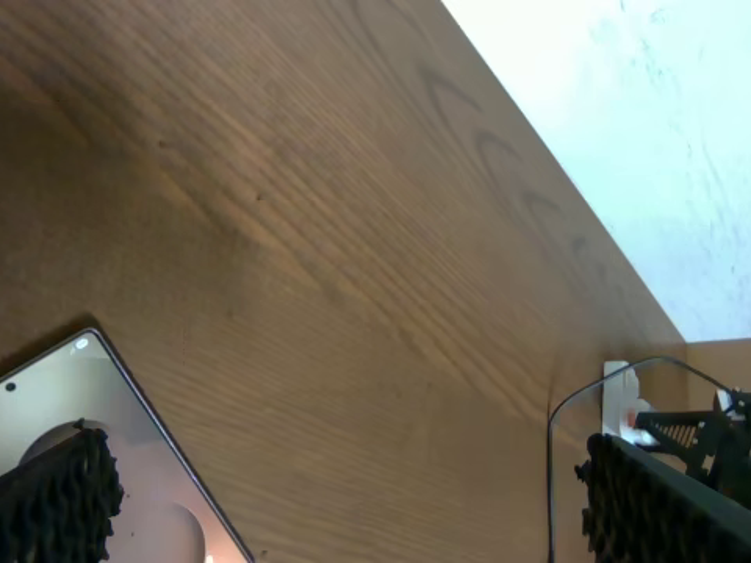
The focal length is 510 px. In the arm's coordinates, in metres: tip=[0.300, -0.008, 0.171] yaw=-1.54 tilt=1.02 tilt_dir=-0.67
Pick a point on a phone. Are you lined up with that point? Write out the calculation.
Phone: at (13, 419)
Where the gripper would land if it went straight down: (52, 430)
Gap right in the image ≈ -0.016 m
Gap up in the image ≈ 0.004 m
Image right, in the arm's axes = (cos(yaw), sin(yaw)) = (cos(-1.54), sin(-1.54)) = (0.031, -1.000)
Image up, in the arm's axes = (-sin(yaw), cos(yaw)) = (1.000, 0.031)
Move = gap right * image right + gap up * image up = -0.016 * (0.031, -1.000) + 0.004 * (1.000, 0.031) = (0.004, 0.016) m
New position = tip + move = (0.300, -0.008) + (0.004, 0.016) = (0.304, 0.008) m
Length of the move = sqrt(0.004^2 + 0.016^2) = 0.016 m
Lined up (within 0.02 m)? 0.016 < 0.02, so yes
